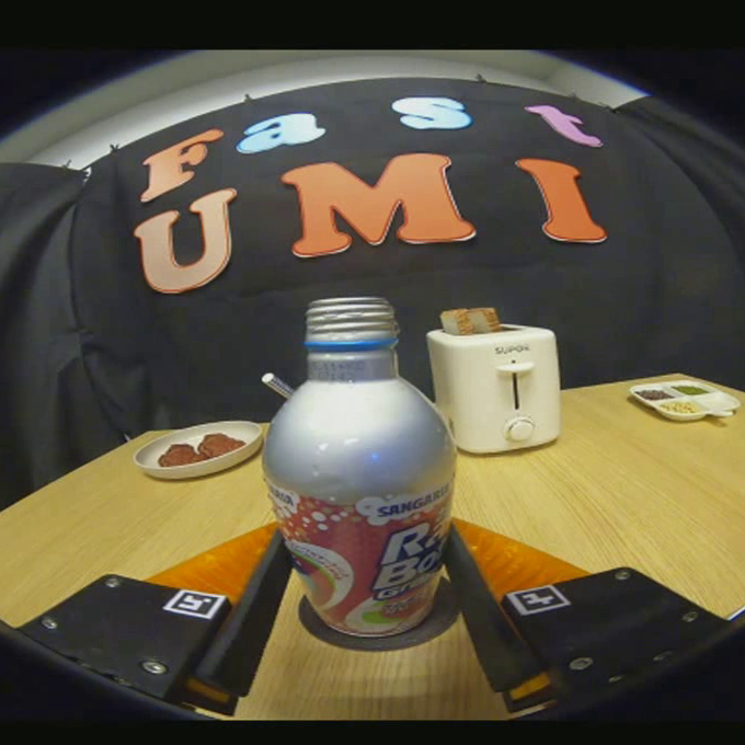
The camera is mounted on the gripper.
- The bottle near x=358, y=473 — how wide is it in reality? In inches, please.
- 2.3 in
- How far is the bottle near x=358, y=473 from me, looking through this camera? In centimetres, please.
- 9.6 cm
